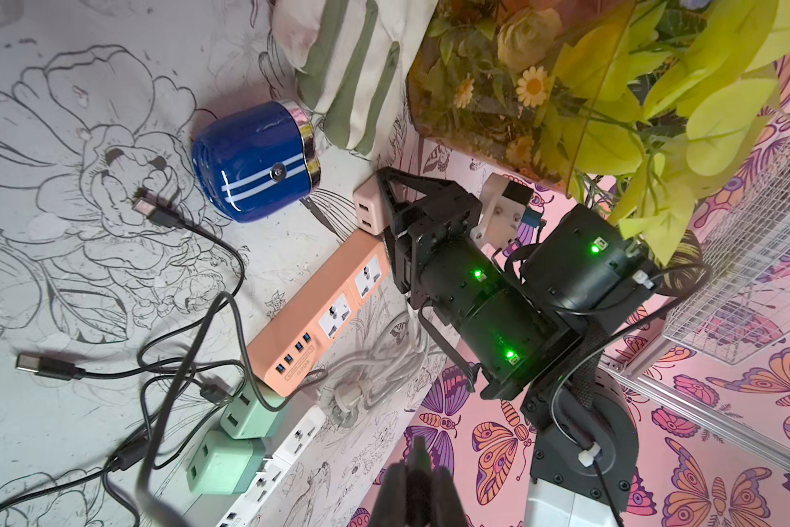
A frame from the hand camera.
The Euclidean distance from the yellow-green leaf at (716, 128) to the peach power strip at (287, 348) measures 13 inches.
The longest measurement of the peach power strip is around 6 inches.
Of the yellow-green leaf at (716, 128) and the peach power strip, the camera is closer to the yellow-green leaf.
